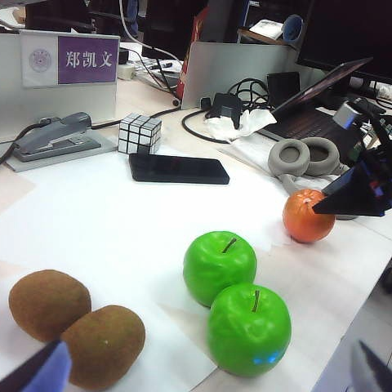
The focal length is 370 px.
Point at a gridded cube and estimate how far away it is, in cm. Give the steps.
Position in the image: (139, 133)
Edges: (118, 132), (160, 137)
Apparent size = √((160 - 118)² + (137 - 132)²) = 42 px
Physical size ≈ 7.2 cm
Depth = focal length × physical size / apparent size = 370 × 7.2 / 42 = 63.4 cm
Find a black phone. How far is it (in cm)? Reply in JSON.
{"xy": [178, 169], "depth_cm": 63.8}
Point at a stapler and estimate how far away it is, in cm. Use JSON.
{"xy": [56, 135], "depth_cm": 58.6}
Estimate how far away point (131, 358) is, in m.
0.30
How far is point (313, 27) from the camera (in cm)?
109.7
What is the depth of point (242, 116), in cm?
90.0
